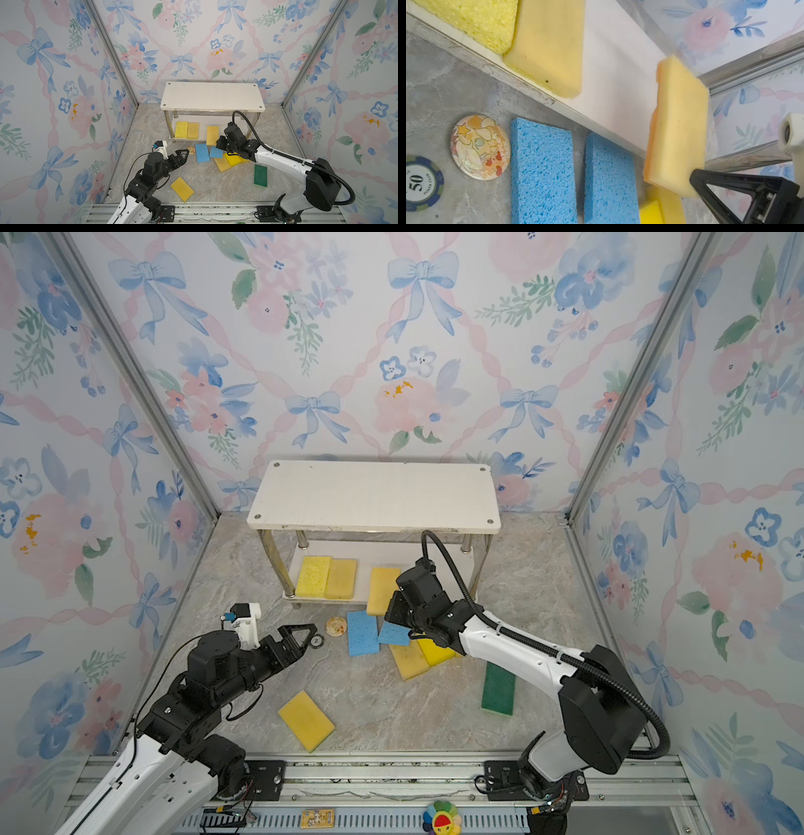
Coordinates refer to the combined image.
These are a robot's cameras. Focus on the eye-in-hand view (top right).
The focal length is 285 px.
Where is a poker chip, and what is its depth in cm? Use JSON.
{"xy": [413, 182], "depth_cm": 21.6}
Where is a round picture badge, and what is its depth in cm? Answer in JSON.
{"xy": [479, 147], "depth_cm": 25.9}
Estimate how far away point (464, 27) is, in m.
0.203
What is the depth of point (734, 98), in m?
0.917
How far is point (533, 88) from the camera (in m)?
0.251
